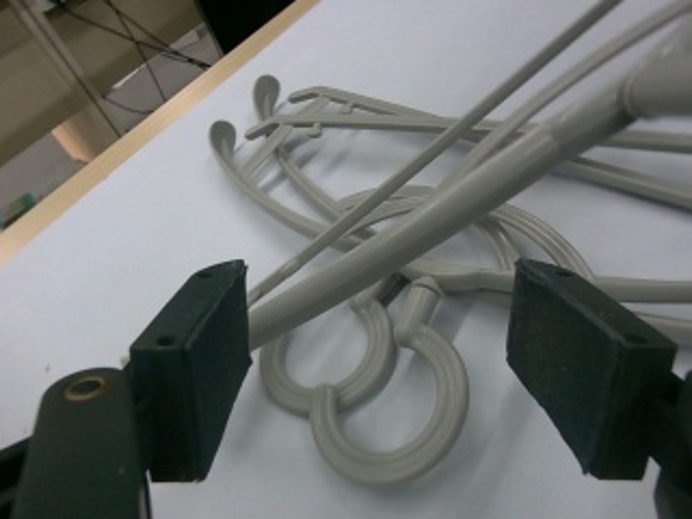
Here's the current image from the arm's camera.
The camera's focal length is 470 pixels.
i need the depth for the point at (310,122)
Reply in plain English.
The camera's distance to the point at (310,122) comes out to 13.0 inches.

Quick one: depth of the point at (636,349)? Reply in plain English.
The point at (636,349) sits 2.8 inches from the camera.

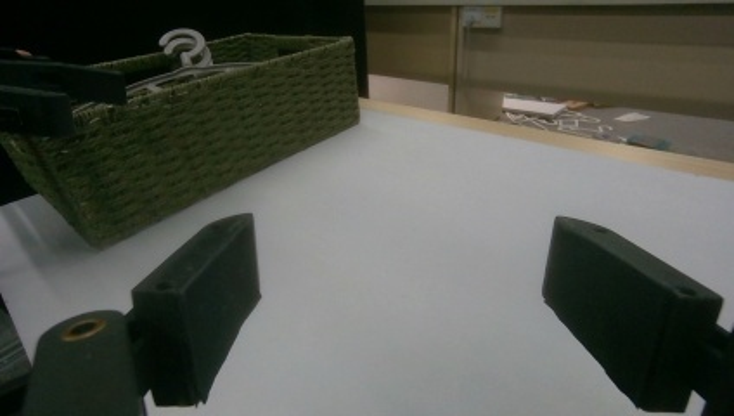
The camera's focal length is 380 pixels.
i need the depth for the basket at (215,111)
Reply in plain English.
The camera's distance to the basket at (215,111) comes out to 15.5 inches.

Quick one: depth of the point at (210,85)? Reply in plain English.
The point at (210,85) sits 15.0 inches from the camera.

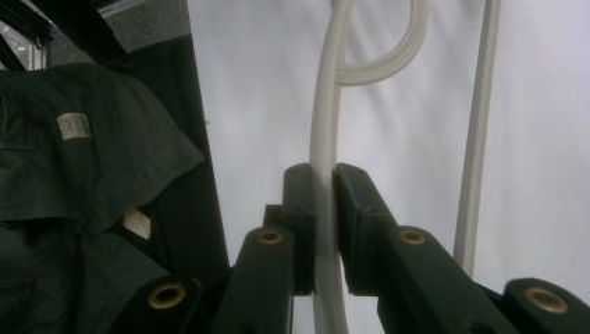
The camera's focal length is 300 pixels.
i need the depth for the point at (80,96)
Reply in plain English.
The camera's distance to the point at (80,96) comes out to 13.7 inches.

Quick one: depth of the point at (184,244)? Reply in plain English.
The point at (184,244) sits 11.7 inches from the camera.

